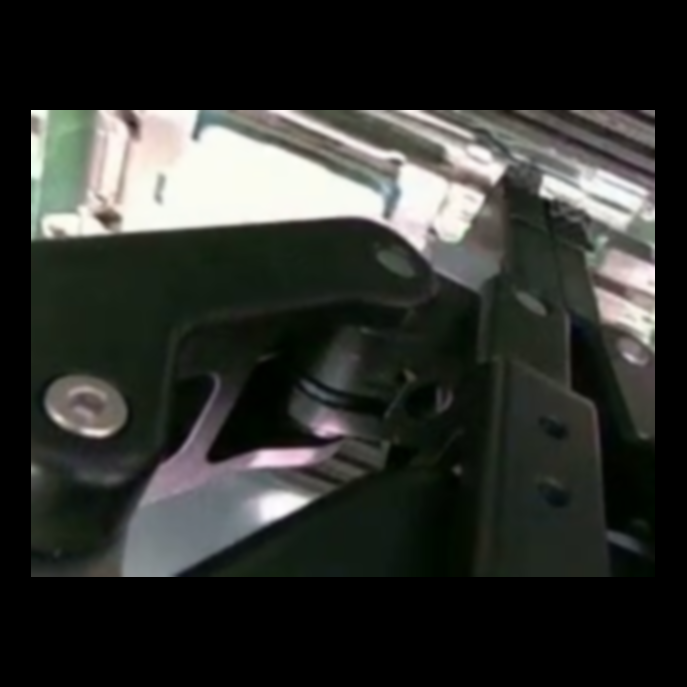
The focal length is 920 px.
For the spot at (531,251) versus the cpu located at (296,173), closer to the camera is the spot at (531,251).
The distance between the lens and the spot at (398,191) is 7.1 inches.
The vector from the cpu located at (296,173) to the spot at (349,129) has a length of 0.6 inches.
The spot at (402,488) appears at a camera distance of 3.3 inches.
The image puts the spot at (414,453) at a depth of 4.2 inches.
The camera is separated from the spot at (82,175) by 8.1 inches.
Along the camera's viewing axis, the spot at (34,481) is 2.8 inches out.
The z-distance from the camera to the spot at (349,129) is 6.9 inches.
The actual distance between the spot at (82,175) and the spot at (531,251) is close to 4.3 inches.
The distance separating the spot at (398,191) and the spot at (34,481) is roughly 4.8 inches.
